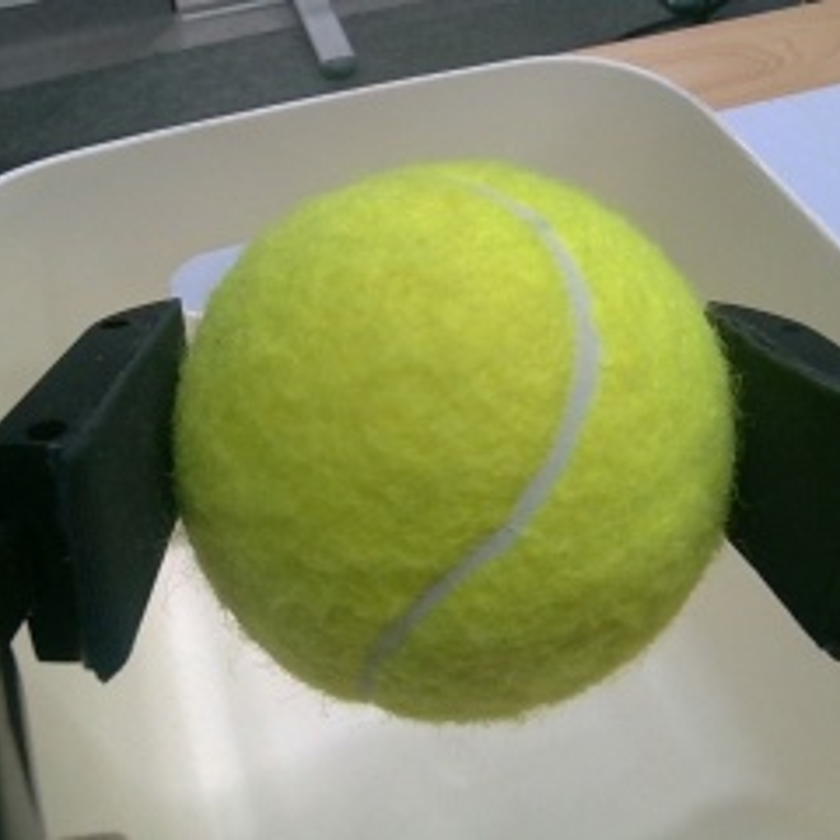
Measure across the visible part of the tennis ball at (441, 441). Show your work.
Actual size ≈ 6.7 cm
Endpoints: (176, 441), (733, 441)
Size in the image = 733 - 176 = 557 px
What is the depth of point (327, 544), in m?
0.081
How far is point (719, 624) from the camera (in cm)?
23.6
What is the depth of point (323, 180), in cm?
19.2
